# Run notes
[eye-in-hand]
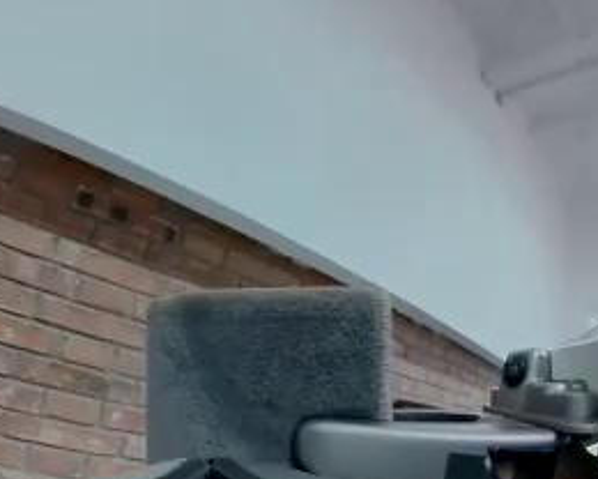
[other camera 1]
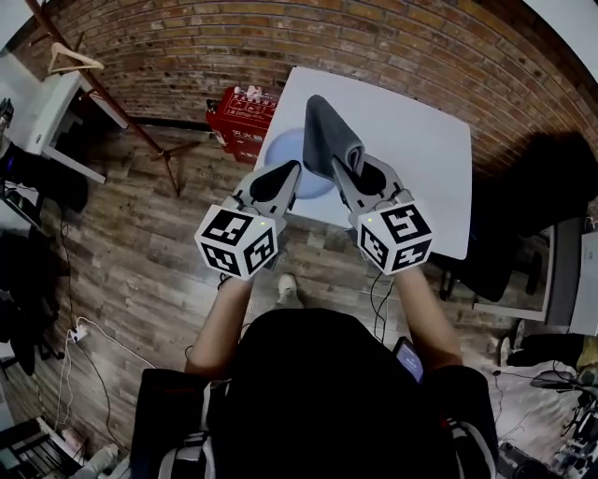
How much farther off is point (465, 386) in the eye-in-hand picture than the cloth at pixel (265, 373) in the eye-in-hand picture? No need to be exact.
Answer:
56 inches
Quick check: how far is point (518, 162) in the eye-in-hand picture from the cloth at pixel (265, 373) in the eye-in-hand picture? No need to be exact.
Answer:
91 inches
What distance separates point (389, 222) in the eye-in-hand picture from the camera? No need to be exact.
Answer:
39 inches
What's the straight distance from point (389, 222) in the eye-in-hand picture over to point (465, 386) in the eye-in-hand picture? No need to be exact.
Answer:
42 inches
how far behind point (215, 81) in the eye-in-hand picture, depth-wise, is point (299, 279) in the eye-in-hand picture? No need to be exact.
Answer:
11 inches
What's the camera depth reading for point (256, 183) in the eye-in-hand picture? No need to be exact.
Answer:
28 inches
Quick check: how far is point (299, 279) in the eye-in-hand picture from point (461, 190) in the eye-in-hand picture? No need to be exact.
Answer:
32 inches
